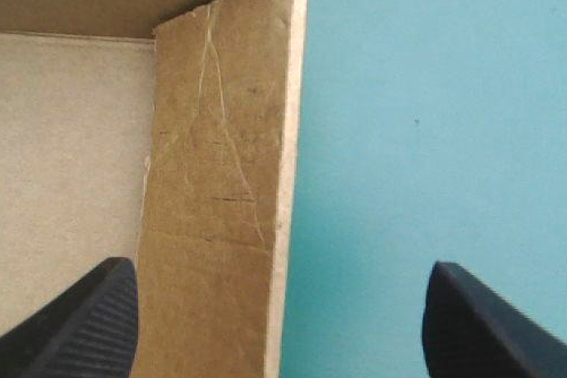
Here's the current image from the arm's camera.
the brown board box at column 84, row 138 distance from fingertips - 18.7 cm
